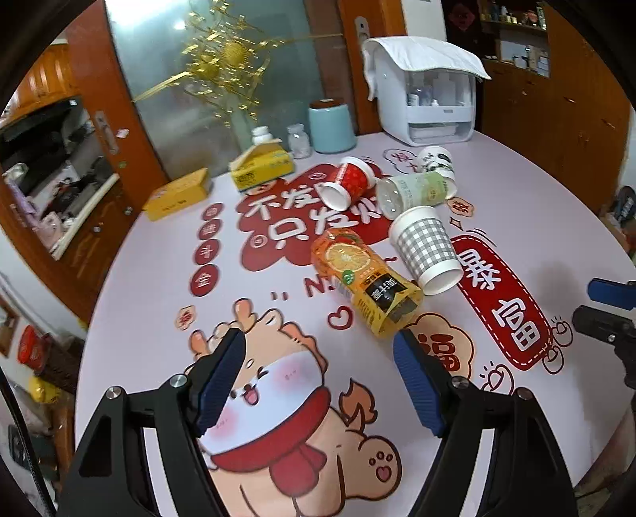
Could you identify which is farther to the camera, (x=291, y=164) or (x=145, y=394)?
(x=291, y=164)

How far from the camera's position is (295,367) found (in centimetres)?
24.0

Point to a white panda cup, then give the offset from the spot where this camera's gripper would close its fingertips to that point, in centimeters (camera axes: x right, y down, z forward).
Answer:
[435, 159], offset (20.8, -22.7, 22.8)

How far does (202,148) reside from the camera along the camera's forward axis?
1.915ft

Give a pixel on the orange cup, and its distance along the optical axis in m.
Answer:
(368, 282), 0.224 m

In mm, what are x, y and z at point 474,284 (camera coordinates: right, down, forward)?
(198, 18, 260)

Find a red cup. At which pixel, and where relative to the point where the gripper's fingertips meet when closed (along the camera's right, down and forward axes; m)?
(350, 183), offset (0.053, -0.169, 0.233)

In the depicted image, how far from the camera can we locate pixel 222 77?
45.3 cm

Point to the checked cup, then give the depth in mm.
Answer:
[427, 249], 239 mm

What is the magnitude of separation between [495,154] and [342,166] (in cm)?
48.3

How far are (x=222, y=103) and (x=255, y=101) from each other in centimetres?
9.3

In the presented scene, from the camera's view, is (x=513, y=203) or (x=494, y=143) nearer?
(x=513, y=203)

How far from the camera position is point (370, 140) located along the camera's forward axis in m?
0.601

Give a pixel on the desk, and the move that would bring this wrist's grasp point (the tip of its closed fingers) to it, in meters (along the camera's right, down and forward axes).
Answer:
(278, 278), offset (-0.050, -0.023, 0.193)

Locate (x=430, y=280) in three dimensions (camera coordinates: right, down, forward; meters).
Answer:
(0.120, 0.012, 0.239)

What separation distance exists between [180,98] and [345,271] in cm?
64.1

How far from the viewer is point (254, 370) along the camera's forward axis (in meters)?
0.243

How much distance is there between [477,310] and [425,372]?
0.216m

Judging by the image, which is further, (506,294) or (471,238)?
(471,238)

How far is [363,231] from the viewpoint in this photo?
35.6cm

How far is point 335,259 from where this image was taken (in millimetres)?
252

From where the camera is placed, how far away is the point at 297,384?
0.742 feet
